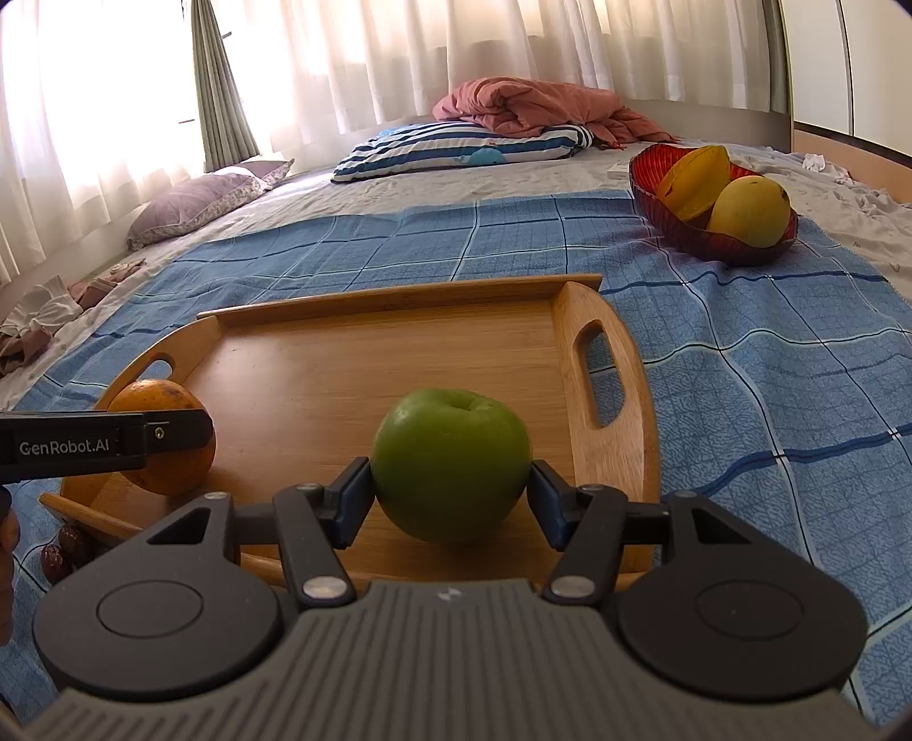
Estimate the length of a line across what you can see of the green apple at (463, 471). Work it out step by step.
Real size ~ 4.7 cm
Edge pixels: (373, 441), (523, 491)
Size in the image = sqrt((523 - 373)**2 + (491 - 441)**2) = 158 px
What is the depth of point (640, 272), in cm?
34.5
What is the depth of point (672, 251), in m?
0.385
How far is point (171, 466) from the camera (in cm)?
17.0
